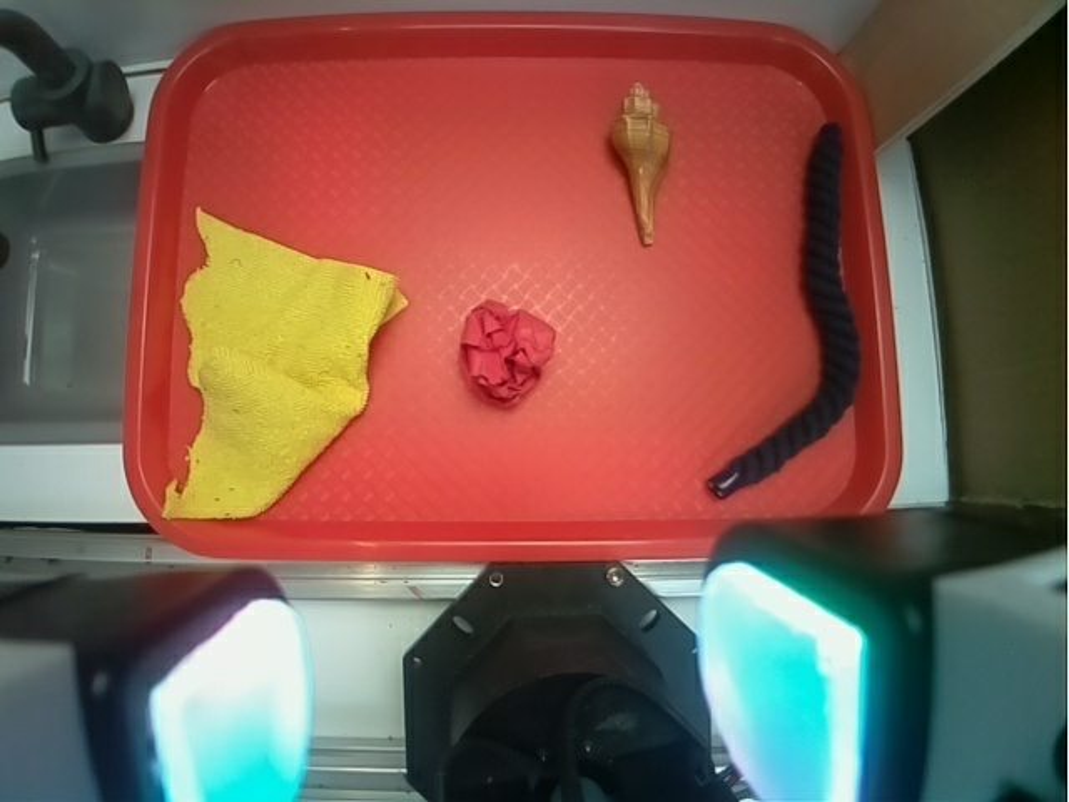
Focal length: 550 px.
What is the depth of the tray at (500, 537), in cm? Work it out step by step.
Real size ≈ 40.8 cm
Opposite edges: (132, 287), (887, 287)
Size in pixels = 887 − 132 = 755 px
Distance from the camera = focal length × real size ÷ size in pixels = 550 × 40.8 ÷ 755 = 29.7 cm
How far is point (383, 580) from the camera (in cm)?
29.4
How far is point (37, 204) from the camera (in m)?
0.308
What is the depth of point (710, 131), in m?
0.310
